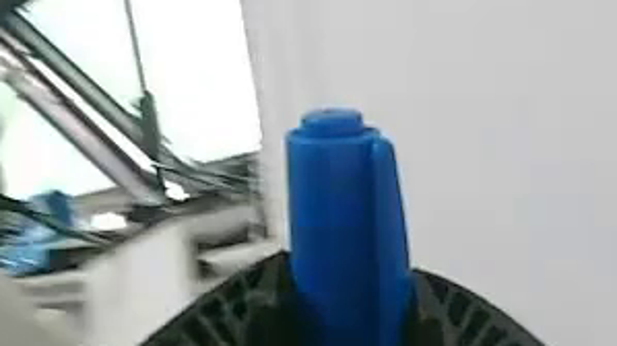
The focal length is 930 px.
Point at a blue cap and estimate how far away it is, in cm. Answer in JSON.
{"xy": [347, 217], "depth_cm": 11.5}
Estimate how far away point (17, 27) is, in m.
1.422
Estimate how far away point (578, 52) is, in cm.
56.5
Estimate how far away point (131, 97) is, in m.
1.226
